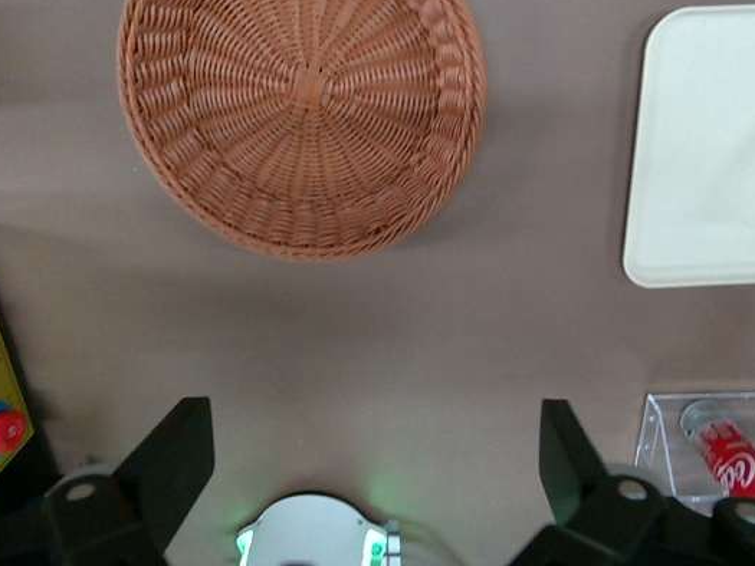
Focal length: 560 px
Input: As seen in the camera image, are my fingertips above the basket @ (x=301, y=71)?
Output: no
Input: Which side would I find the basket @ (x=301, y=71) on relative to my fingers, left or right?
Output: left
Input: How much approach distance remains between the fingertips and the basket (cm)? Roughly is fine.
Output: 34 cm
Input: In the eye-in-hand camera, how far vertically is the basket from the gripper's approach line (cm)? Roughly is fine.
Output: 13 cm up
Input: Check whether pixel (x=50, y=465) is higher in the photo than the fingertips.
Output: no
